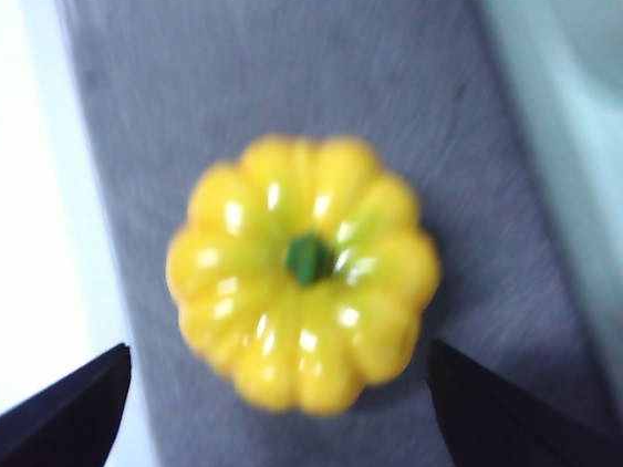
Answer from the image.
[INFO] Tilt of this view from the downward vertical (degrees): 10
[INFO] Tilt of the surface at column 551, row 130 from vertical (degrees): 2
